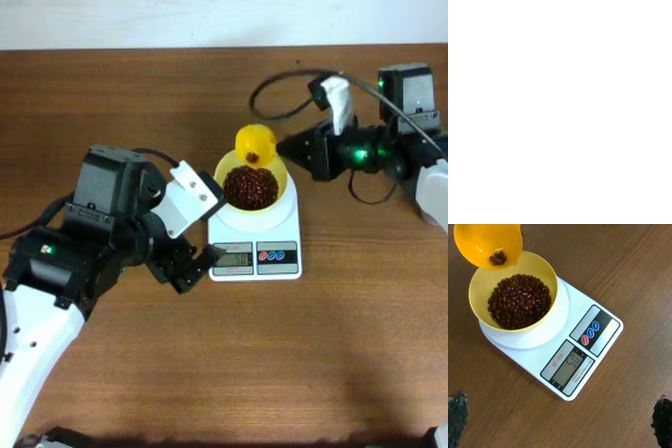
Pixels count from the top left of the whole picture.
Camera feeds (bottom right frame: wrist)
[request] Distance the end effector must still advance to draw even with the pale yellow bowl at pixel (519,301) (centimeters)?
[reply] 22.0 centimeters
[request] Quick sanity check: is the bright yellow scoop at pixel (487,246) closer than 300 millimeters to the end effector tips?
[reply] yes
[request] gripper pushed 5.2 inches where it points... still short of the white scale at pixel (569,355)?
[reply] yes
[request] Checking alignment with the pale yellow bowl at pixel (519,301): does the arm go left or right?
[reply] left
